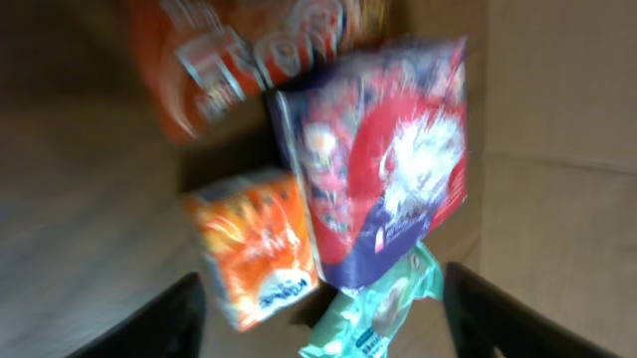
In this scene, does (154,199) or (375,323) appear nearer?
(154,199)

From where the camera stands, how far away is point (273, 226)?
0.157 meters

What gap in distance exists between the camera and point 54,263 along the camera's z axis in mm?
126

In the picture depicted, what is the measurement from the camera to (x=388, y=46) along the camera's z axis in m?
0.174

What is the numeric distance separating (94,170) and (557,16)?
37.4 centimetres

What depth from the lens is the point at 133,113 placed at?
0.441ft

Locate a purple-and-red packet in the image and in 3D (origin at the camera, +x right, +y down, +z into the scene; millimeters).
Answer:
(383, 170), at (34, -4, 159)

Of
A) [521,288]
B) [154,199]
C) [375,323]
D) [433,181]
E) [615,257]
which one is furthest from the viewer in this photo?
[521,288]

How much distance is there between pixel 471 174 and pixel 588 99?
4.87 inches

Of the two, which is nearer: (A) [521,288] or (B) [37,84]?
(B) [37,84]

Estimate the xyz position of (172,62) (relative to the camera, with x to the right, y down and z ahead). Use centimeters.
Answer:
(-4.9, -4.0, 11.1)

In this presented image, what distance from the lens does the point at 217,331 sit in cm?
18.4

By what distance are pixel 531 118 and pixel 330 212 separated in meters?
0.290

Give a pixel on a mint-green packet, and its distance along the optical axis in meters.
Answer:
(383, 310), 0.235 meters

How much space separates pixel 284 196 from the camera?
156mm

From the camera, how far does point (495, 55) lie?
1.082 feet

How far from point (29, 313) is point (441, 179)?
0.211 m

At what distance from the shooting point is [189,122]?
124 millimetres

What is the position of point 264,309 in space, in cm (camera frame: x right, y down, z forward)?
(-2.6, 6.8, 16.6)

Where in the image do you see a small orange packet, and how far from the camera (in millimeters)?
(253, 261), 155 millimeters

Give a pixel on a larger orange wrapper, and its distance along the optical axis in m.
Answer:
(249, 55), 0.125 m
